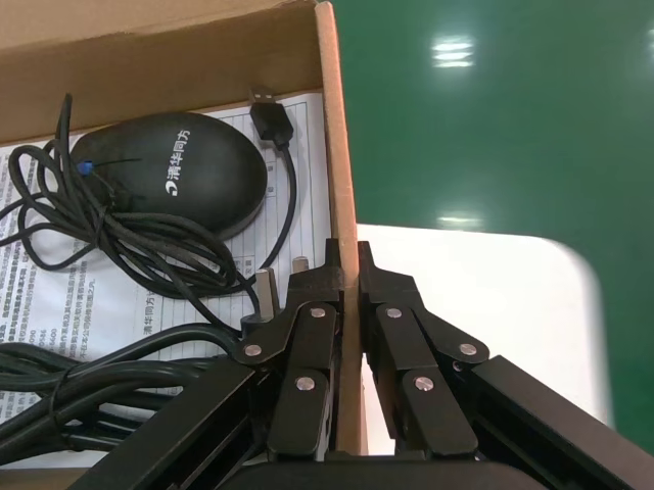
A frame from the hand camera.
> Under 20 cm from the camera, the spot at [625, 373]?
no
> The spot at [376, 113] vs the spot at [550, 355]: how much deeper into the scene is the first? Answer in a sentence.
The spot at [376, 113] sits 8.7 cm further back.
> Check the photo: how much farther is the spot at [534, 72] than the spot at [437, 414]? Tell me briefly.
Looks like 30.5 cm.
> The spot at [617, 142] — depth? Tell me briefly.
Maybe 35.1 cm.
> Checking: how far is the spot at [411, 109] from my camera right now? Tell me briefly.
39.0 cm or so.
